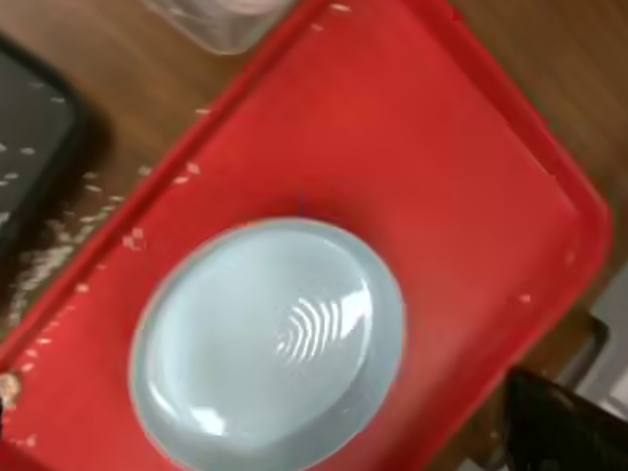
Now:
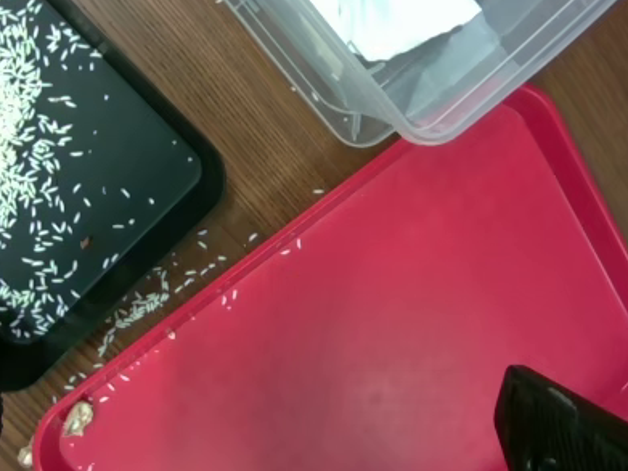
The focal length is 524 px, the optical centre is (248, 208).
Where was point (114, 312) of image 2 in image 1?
[15, 275]
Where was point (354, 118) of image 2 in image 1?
[220, 24]
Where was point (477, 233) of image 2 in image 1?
[381, 126]
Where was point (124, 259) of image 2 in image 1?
[14, 217]
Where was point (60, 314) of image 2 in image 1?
out of view
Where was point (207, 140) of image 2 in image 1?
[73, 76]
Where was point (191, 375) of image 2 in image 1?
[115, 326]
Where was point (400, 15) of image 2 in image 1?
out of view
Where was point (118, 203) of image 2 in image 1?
out of view
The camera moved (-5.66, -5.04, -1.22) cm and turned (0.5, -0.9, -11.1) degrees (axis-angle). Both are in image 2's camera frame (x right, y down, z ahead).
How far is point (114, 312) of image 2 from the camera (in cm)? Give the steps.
Same point in image 1: (15, 275)
Lens distortion: small
With the camera's turn undone = (15, 275) rotated by (-0.5, 0.9, 11.1) degrees = (16, 234)
Parallax in x = 16 - 114 = -98 px
Pixels from centre = 16 - 248 = -232 px
Depth = (focal length * move right - pixels from centre * move ahead) / parallax = (524 * (-5.66) - (-232) * (-1.22)) / (-98) = (-2965.84 - 283.04) / (-98) = -3248.88 / (-98) = 33.2 cm
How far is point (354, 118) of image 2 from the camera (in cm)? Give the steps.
Same point in image 1: (220, 24)
Lens distortion: small
With the camera's turn undone = (220, 24) rotated by (-0.5, 0.9, 11.1) degrees = (264, 28)
Parallax in x = 264 - 354 = -90 px
Pixels from centre = 264 - 248 = 16 px
Depth = (focal length * move right - pixels from centre * move ahead) / parallax = (524 * (-5.66) - 16 * (-1.22)) / (-90) = (-2965.84 - (-19.52)) / (-90) = -2946.32 / (-90) = 32.7 cm
